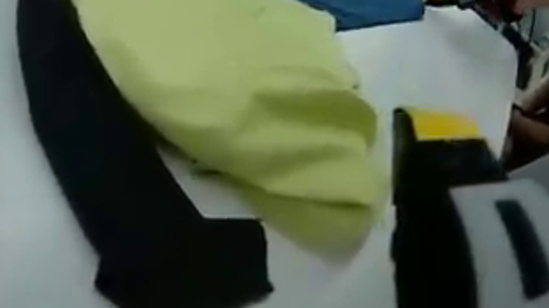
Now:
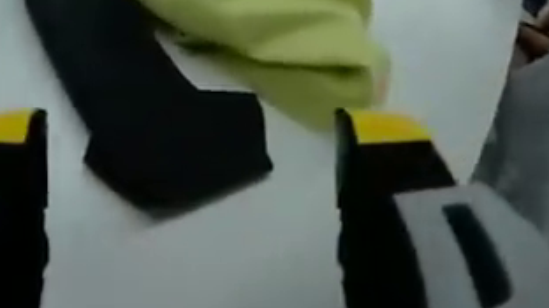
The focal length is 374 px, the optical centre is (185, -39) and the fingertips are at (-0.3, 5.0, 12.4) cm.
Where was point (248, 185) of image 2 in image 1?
[250, 306]
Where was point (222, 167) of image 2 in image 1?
[224, 287]
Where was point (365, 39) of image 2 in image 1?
[369, 173]
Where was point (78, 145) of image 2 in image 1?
[87, 266]
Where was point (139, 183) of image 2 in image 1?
[144, 298]
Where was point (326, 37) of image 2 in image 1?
[333, 174]
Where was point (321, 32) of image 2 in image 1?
[328, 168]
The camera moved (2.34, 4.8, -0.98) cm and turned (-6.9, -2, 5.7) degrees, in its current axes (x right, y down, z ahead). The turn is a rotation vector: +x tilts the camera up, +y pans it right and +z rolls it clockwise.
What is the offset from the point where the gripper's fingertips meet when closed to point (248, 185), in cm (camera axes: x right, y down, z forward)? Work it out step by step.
In image 1: (250, 306)
Lens distortion: too large to triangulate
Depth by eye ≈ 16.0 cm
Right of the camera ≈ 3.2 cm
Down from the camera ≈ 11.1 cm
From the fingertips = (right, down, depth) − fingertips = (3.2, 11.1, 16.0) − (-0.3, 5.0, 12.4) = (3.5, 6.1, 3.6) cm
Would the fingertips close on that exact spot? no
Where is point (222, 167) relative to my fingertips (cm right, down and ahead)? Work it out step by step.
In image 1: (224, 287)
Lens distortion: too large to triangulate
Depth by eye ≈ 16.1 cm
Right of the camera ≈ 1.8 cm
Down from the camera ≈ 10.0 cm
From the fingertips = (right, down, depth) − fingertips = (1.8, 10.0, 16.1) − (-0.3, 5.0, 12.4) = (2.1, 5.0, 3.7) cm
Would the fingertips close on that exact spot? no
